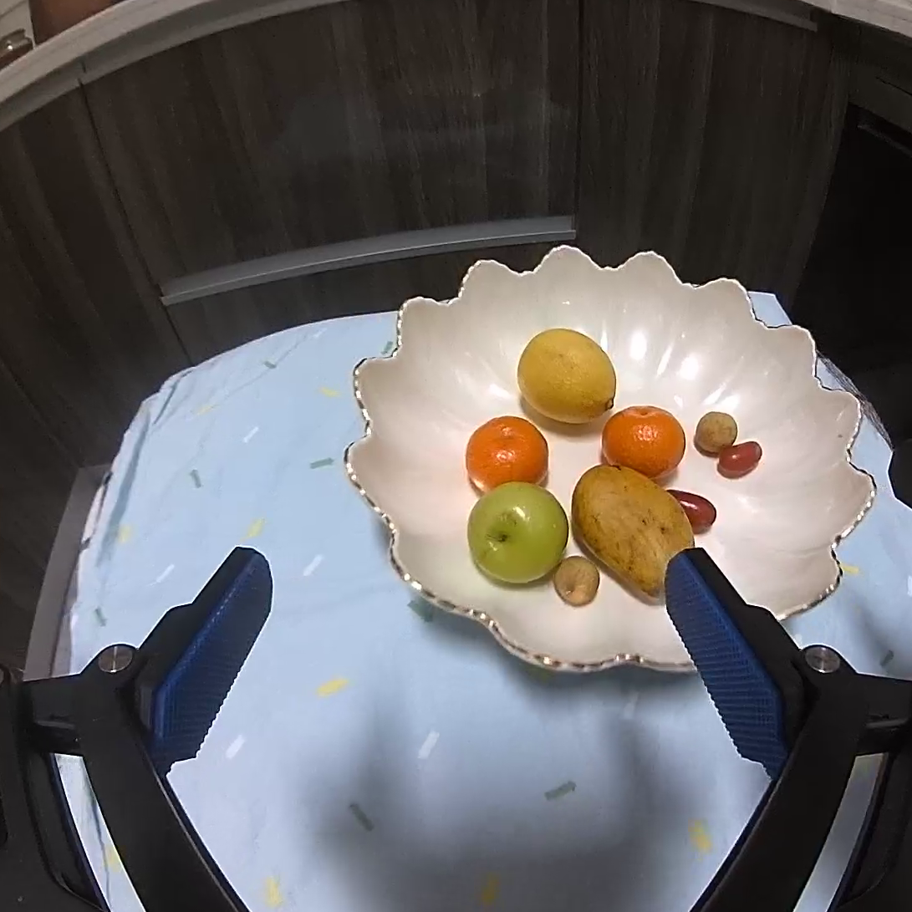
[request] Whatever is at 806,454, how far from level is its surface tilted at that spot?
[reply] 60 degrees.
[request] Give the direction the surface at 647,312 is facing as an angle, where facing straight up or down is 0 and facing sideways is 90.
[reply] 50 degrees.
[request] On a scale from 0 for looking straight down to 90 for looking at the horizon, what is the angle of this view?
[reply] 39 degrees.
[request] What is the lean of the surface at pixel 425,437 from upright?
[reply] 44 degrees.
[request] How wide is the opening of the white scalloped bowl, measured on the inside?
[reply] 10.5 inches.
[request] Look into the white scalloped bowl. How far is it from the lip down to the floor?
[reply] 2.4 inches.
